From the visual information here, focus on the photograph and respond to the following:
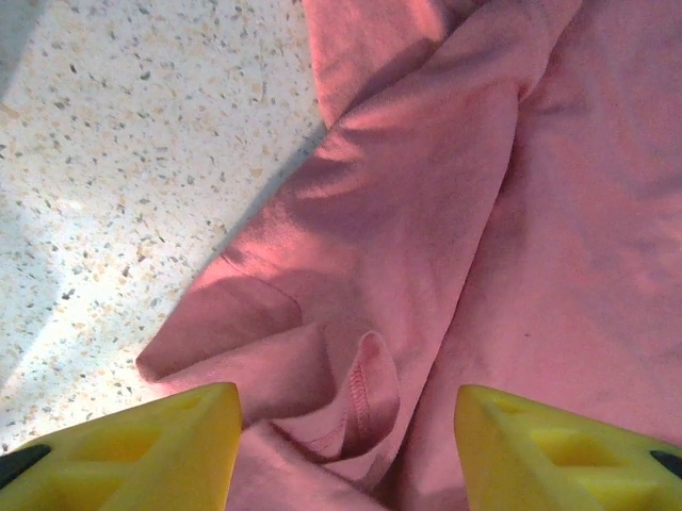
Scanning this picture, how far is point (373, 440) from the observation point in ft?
0.570

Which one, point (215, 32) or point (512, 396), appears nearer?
point (512, 396)

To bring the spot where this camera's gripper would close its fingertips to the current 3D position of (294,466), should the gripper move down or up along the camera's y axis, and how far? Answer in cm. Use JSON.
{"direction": "down", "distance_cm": 5.4}

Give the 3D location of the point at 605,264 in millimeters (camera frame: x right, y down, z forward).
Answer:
(124, 5, 193)

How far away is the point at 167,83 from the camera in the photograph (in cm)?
17.1

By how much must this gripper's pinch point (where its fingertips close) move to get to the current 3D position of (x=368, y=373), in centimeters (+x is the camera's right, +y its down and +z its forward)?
(1.0, 1.6, 8.1)

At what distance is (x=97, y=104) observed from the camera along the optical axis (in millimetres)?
169

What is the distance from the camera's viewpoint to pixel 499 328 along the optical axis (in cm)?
18.2

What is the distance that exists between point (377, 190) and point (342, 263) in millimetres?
35

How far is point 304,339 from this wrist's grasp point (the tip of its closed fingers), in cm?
8.5

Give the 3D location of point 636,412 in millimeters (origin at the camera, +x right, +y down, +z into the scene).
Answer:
(144, 77, 200)

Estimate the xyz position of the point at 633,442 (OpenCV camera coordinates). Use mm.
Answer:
(46, 29, 64)

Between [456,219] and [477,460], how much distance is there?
0.121 meters

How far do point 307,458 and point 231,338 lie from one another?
0.198 ft

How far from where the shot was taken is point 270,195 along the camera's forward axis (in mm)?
179

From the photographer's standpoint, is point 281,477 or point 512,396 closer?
point 512,396

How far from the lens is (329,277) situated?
0.182 meters

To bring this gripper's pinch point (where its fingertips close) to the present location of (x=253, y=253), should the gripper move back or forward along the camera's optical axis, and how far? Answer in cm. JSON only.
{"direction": "forward", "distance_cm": 7.6}

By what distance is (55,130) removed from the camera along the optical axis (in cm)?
16.9

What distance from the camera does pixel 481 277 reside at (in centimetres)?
18.3

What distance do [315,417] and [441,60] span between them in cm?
15.2

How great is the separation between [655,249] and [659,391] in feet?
0.230

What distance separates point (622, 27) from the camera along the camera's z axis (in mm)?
183

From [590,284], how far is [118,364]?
0.218 metres

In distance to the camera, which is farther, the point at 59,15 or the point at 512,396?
the point at 59,15
